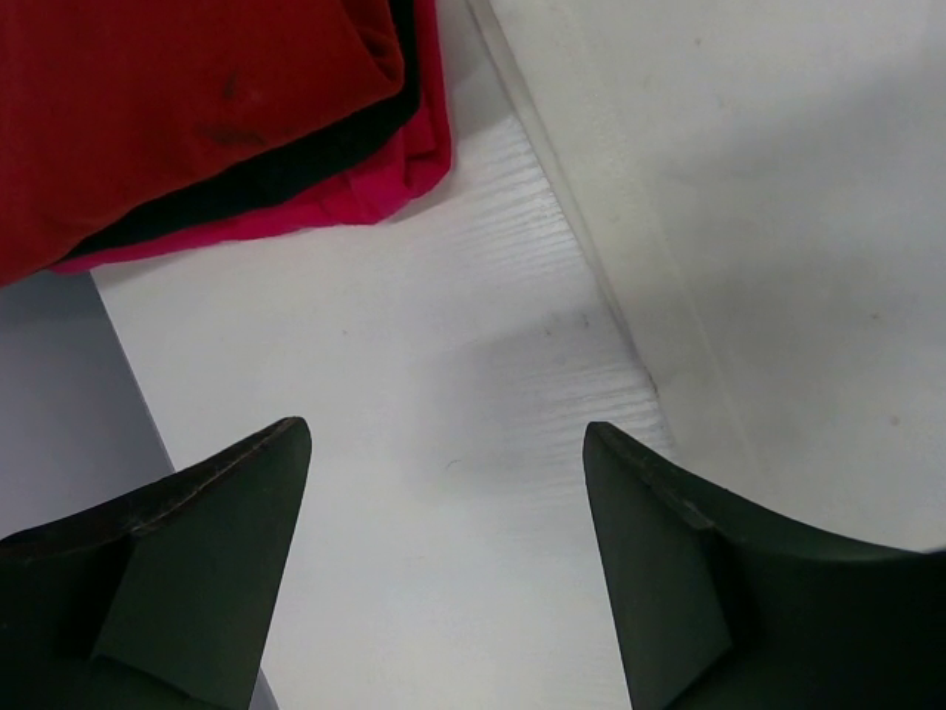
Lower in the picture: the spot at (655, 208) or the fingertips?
The fingertips are lower in the picture.

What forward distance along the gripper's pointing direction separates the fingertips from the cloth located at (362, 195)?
7.5 cm or so.

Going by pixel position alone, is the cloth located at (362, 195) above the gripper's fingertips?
Yes.

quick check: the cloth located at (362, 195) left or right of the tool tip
The cloth located at (362, 195)? left.

